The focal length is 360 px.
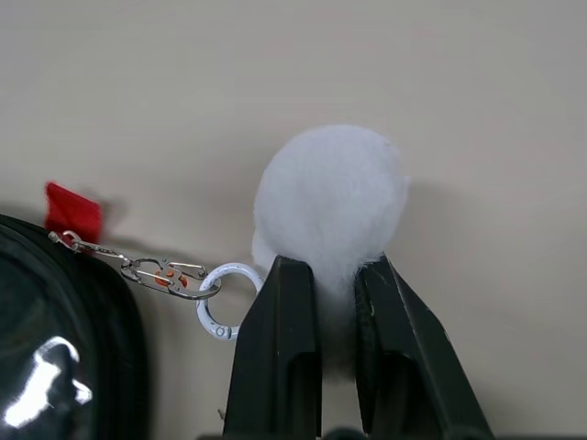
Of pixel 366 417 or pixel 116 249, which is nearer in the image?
pixel 366 417

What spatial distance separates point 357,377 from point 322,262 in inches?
0.96

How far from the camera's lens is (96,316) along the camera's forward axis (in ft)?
0.394

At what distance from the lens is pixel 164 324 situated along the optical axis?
127mm

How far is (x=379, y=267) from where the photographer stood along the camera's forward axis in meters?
0.074

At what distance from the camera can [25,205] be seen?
0.511 ft

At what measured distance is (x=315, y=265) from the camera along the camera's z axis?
0.077m

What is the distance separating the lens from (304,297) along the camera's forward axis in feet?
0.220

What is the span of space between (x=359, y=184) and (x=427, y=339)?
0.114ft

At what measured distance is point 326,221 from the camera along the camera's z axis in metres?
0.079

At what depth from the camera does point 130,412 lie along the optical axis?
0.380 ft

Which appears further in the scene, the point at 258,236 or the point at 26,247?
the point at 26,247

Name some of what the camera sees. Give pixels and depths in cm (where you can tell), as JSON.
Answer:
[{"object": "small metal clip chain", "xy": [138, 268]}, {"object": "white ring", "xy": [226, 299]}, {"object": "white fluffy pompom", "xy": [328, 196], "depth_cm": 8.1}]

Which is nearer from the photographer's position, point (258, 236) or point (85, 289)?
point (258, 236)

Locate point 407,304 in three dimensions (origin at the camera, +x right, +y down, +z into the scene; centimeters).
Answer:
(2.2, 1.6, 6.7)

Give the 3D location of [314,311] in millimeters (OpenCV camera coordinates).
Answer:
(5, 16, 65)

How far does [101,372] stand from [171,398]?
0.078 ft

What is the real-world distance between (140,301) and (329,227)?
3.46 inches
